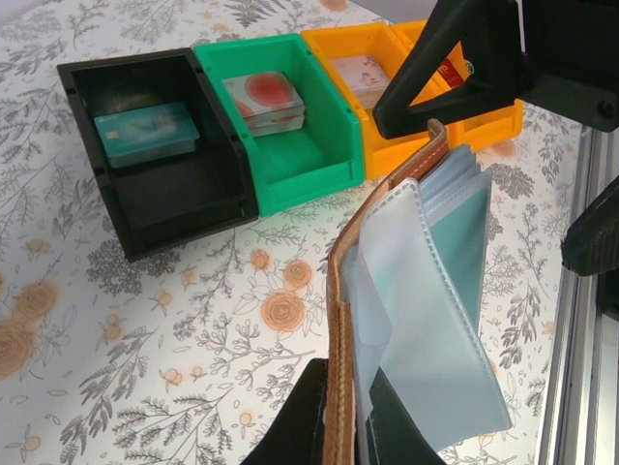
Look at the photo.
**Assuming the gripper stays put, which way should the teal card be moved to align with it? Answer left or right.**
Right.

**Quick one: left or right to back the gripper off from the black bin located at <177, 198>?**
Right.

